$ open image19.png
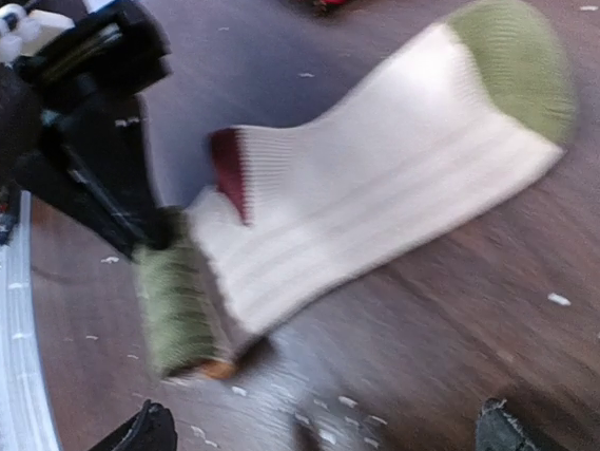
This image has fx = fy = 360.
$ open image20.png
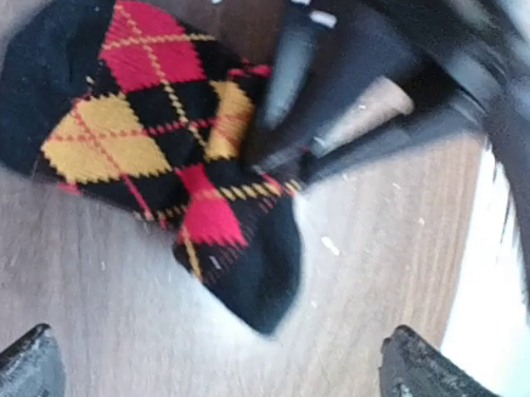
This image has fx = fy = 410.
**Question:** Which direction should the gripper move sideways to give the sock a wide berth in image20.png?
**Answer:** Right

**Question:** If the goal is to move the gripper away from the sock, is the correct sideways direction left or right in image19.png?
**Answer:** Left

